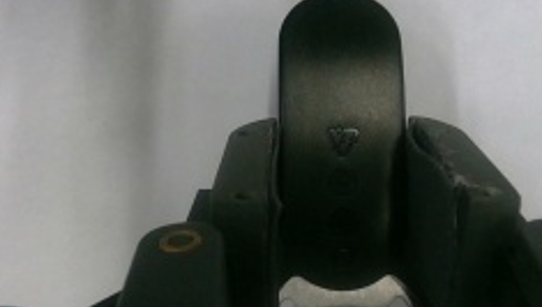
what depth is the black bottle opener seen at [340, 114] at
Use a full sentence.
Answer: The z-distance from the camera to the black bottle opener seen at [340, 114] is 9.6 cm.
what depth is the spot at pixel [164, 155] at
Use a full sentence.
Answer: The z-distance from the camera to the spot at pixel [164, 155] is 13.6 cm.
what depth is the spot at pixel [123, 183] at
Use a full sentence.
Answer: The z-distance from the camera to the spot at pixel [123, 183] is 13.6 cm.
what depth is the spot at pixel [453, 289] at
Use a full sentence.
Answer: The z-distance from the camera to the spot at pixel [453, 289] is 7.4 cm.
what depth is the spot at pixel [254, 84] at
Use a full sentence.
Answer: The z-distance from the camera to the spot at pixel [254, 84] is 13.5 cm.
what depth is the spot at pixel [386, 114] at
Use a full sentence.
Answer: The z-distance from the camera to the spot at pixel [386, 114] is 9.6 cm.
